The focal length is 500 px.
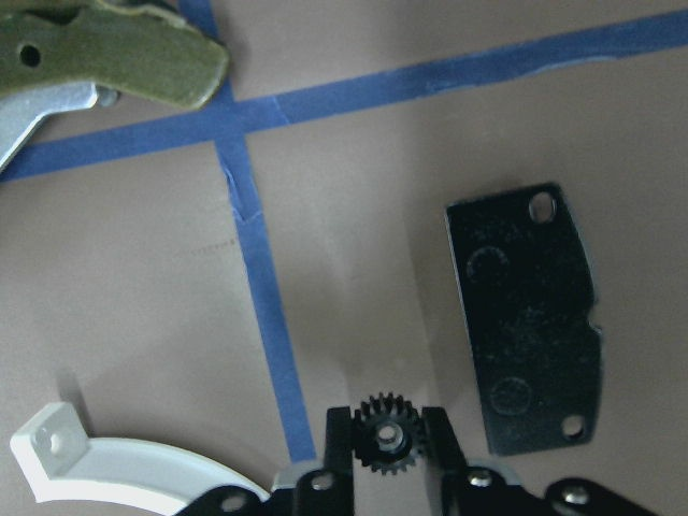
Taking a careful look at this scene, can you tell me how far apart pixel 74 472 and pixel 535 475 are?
164 mm

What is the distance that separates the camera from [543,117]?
153mm

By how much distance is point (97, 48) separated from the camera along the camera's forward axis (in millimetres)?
139

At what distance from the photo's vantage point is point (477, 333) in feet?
0.525

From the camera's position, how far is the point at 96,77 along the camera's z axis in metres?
0.142

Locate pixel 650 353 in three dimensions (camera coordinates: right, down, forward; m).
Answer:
(0.103, 0.032, 0.168)

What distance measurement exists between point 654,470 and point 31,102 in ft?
0.792

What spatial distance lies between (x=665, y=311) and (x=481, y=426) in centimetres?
7.3

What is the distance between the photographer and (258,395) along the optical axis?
0.183 m

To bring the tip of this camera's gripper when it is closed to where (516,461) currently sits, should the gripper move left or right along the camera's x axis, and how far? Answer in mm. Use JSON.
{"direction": "right", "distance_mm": 49}

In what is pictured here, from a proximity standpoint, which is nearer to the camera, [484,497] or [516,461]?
[484,497]

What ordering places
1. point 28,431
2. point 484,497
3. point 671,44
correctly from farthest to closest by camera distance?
point 28,431, point 671,44, point 484,497

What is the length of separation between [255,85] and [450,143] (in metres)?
0.064

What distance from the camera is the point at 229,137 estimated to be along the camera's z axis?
0.530ft

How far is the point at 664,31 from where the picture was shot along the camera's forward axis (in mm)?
145

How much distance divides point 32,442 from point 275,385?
82 millimetres

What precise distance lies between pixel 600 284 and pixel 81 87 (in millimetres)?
173

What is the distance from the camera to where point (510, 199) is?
0.498ft

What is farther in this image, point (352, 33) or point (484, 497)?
point (352, 33)

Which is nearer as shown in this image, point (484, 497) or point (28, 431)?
point (484, 497)

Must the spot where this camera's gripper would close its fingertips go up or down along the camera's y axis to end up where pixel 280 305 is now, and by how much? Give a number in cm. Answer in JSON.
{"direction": "up", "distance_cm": 4.1}

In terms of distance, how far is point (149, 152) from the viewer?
16.4 centimetres

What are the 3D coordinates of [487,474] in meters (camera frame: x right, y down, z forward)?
(0.032, 0.049, 0.113)

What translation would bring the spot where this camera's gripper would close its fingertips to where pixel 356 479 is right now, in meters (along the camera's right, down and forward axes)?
(-0.009, 0.026, 0.028)

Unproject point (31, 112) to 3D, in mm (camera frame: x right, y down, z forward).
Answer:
(-96, -45, 151)

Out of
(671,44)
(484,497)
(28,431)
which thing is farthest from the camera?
(28,431)

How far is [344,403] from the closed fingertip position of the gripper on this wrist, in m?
0.025
